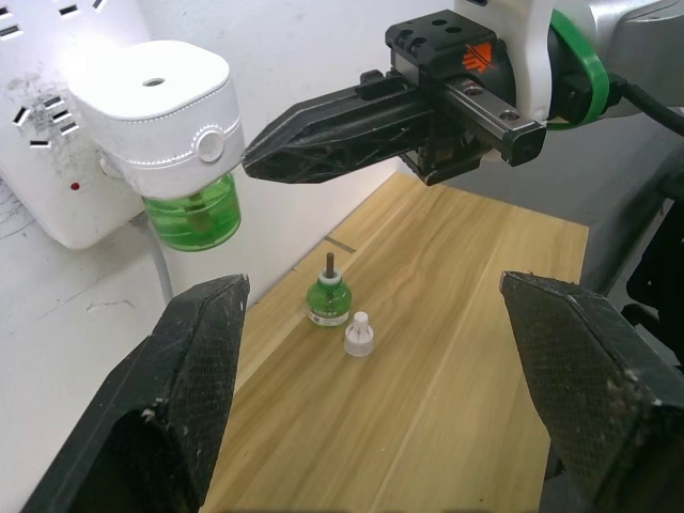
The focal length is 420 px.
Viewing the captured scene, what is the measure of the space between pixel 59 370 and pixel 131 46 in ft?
0.644

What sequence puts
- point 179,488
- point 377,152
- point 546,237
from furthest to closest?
point 546,237
point 377,152
point 179,488

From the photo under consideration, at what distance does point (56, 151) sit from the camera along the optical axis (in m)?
0.186

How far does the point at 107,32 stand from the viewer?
0.623ft

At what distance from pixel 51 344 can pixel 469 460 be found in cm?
29.1

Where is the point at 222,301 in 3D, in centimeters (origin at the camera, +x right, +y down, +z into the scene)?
(-2.4, 1.0, 8.5)

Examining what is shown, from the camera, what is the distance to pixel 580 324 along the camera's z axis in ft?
0.239

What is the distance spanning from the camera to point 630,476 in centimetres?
6.2

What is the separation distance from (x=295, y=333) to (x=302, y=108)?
0.273m

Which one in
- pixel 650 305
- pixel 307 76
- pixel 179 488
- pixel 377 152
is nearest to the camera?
pixel 179 488

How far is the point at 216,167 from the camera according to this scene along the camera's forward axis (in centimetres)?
17.4

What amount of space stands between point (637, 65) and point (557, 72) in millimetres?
50

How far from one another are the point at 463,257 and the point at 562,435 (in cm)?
45.3

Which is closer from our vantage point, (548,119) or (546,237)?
(548,119)

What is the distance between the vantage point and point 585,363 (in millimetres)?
70

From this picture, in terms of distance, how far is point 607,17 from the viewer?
0.595ft

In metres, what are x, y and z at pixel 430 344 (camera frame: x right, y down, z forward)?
(0.083, 0.087, 0.400)

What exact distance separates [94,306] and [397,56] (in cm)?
23.0

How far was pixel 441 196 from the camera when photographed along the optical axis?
0.629m

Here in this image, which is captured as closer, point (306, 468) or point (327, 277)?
point (306, 468)

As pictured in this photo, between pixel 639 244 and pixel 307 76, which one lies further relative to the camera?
pixel 639 244

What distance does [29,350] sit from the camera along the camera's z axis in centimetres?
23.9

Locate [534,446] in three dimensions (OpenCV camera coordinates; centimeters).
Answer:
(14.8, 14.8, 32.1)
